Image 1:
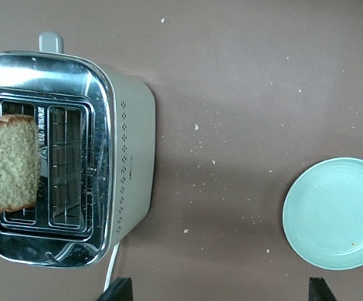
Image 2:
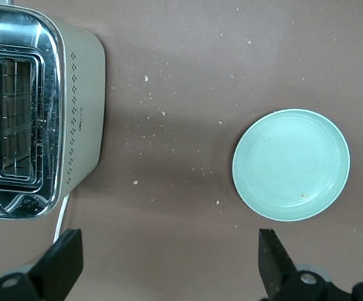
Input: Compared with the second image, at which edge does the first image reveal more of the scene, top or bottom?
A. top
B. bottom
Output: A. top
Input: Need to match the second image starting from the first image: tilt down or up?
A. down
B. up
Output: A. down
